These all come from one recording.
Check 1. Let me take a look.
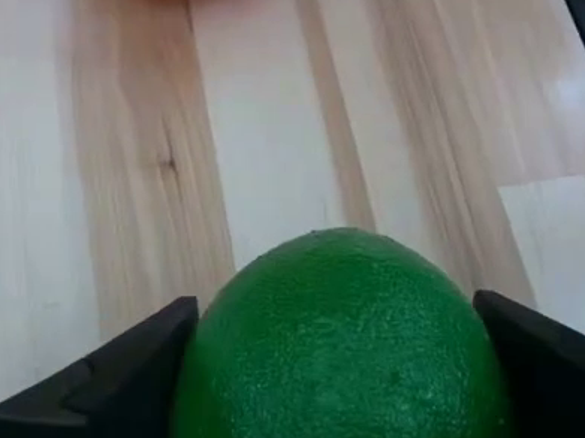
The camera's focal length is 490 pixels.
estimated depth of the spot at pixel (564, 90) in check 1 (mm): 176
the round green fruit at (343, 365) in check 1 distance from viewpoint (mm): 73
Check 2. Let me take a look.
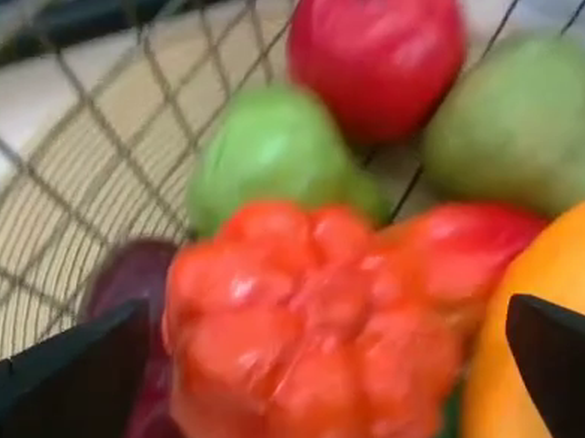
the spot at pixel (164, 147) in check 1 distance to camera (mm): 145
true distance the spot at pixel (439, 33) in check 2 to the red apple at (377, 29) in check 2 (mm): 25
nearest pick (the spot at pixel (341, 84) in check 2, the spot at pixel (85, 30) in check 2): spot at pixel (341, 84) in check 2
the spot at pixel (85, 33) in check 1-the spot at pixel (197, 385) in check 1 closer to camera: spot at pixel (197, 385) in check 1
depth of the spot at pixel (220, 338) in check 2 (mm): 112
